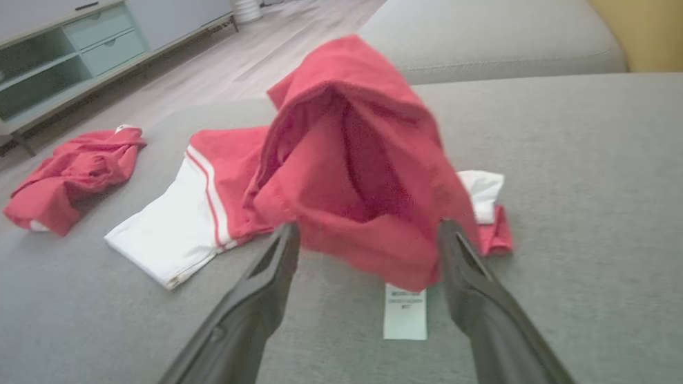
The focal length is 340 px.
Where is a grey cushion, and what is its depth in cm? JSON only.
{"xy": [649, 161], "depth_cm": 25.4}
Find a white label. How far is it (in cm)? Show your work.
Pixel: (404, 302)
Edges: (385, 311), (425, 312)
Size in the image = √((425 - 385)² + (312 - 311)²) = 40 px
True size ≈ 2.5 cm
Distance = focal length × true size / size in the image = 340 × 2.5 / 40 = 21.2 cm
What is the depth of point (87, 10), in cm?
184.9
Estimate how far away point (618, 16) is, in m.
0.619
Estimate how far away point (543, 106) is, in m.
0.344
